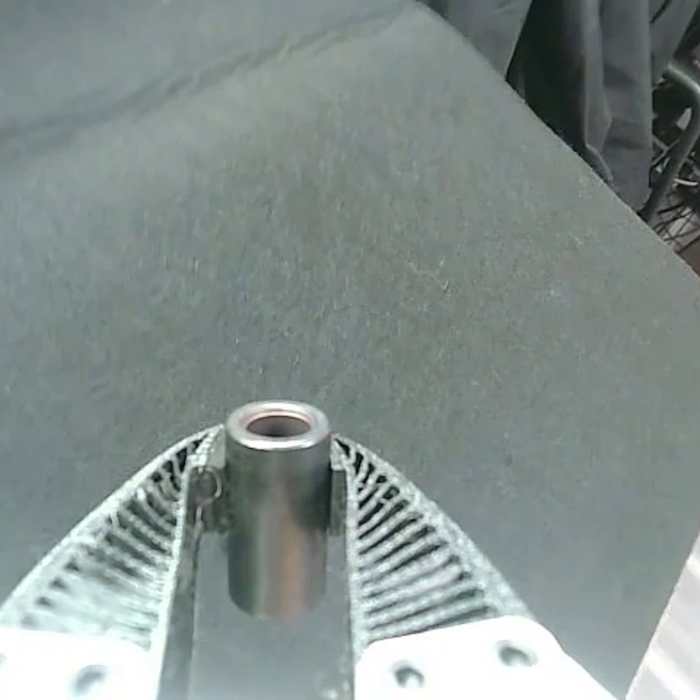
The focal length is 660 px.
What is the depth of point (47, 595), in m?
0.087
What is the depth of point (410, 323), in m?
0.288
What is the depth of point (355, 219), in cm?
30.9
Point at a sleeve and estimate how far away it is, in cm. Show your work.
Position in the image: (277, 533)
Endpoints: (268, 619), (275, 402)
Apparent size = sqrt((275 - 268)^2 + (619 - 402)^2) = 217 px
Real size: about 4.1 cm
Depth = focal length * real size / apparent size = 660 * 4.1 / 217 = 12.5 cm
